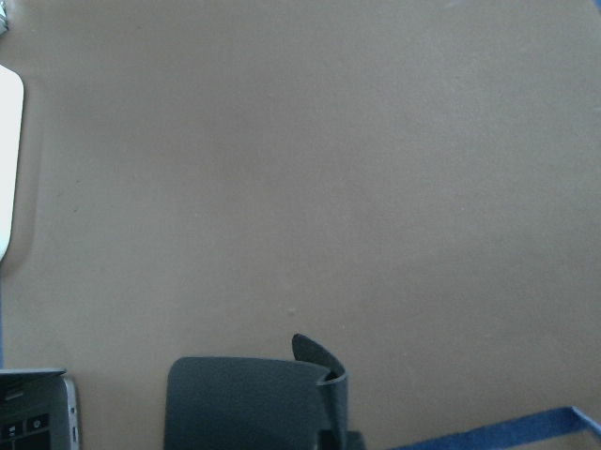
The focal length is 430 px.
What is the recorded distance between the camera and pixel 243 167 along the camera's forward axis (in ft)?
0.836

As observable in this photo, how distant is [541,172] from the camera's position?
19.9 cm

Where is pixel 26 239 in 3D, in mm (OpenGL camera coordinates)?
(-190, -11, -300)

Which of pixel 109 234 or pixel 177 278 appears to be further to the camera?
pixel 109 234

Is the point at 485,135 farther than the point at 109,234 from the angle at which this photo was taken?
No

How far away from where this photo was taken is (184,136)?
27.6cm

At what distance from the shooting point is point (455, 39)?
0.230m

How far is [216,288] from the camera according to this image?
24.0 cm

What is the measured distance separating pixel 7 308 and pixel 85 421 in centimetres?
10.2

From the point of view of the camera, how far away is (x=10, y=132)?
1.054 feet

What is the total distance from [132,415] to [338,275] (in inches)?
5.44

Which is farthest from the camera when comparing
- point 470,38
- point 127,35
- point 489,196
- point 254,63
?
point 127,35

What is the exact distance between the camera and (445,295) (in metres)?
0.199

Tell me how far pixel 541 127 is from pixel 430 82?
5.9 cm

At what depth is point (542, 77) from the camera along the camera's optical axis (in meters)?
0.210

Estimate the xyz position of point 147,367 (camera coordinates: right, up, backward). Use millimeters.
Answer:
(-86, -81, -242)

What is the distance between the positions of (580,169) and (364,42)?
13.1 cm

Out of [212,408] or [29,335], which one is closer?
[212,408]

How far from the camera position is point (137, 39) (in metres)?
0.313

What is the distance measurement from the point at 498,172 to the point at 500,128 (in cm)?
2.3

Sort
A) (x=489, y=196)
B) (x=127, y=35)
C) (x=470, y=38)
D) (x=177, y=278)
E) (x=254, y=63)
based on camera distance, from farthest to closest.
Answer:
1. (x=127, y=35)
2. (x=254, y=63)
3. (x=177, y=278)
4. (x=470, y=38)
5. (x=489, y=196)

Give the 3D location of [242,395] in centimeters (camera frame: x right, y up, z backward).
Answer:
(-2.9, -8.6, -21.7)

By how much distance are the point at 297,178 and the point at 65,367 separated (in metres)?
0.181
